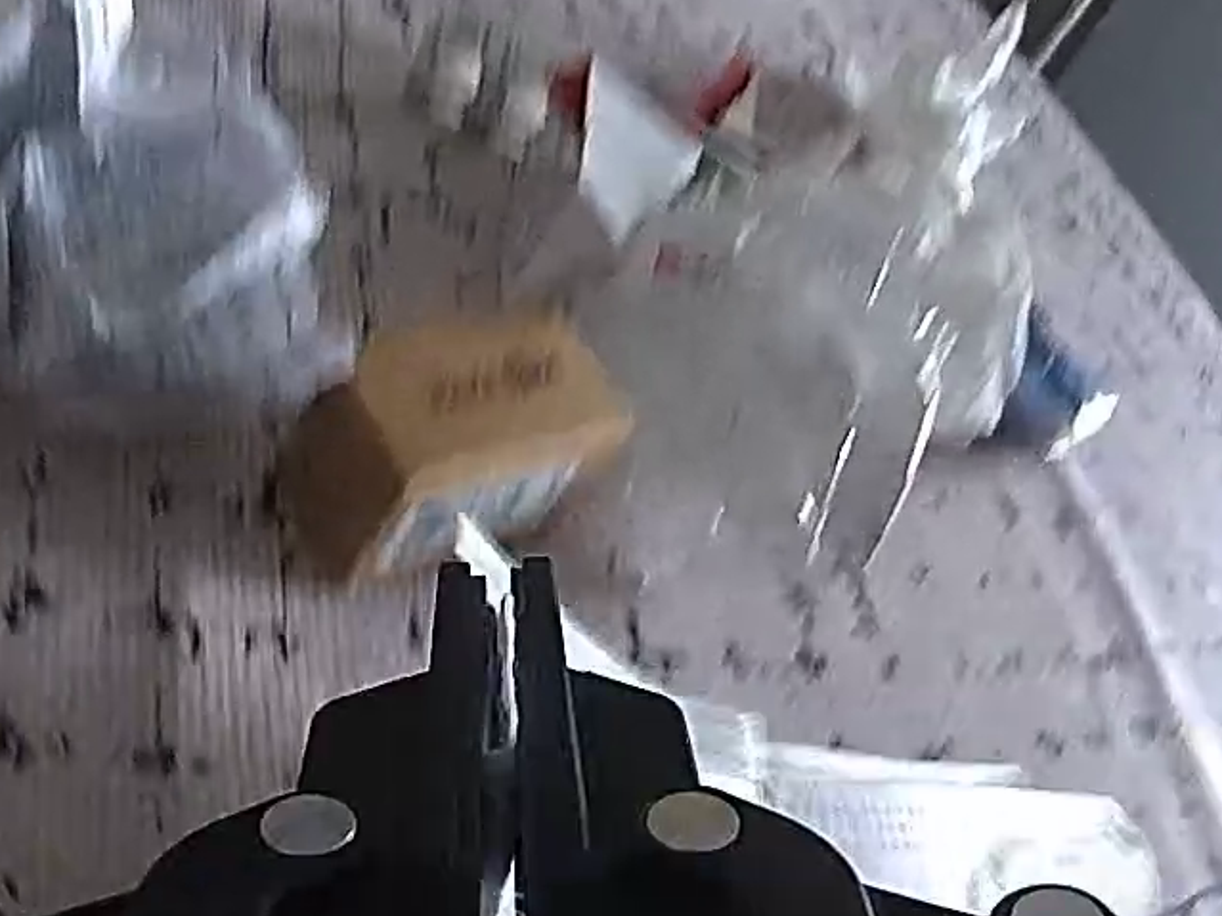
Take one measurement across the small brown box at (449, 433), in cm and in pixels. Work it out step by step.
Physical size ≈ 5.5 cm
Edge pixels: (288, 497), (602, 373)
Size in pixels = √((602 − 288)² + (497 − 373)²) = 338 px
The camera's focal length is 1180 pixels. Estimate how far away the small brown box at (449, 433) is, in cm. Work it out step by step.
Distance = focal length × physical size ÷ size in pixels = 1180 × 5.5 ÷ 338 = 19.2 cm
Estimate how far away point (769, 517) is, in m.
0.213
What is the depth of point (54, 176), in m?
0.155
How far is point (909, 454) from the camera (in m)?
0.209
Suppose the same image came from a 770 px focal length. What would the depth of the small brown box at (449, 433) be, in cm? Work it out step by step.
Distance = focal length × physical size ÷ size in pixels = 770 × 5.5 ÷ 338 = 12.5 cm
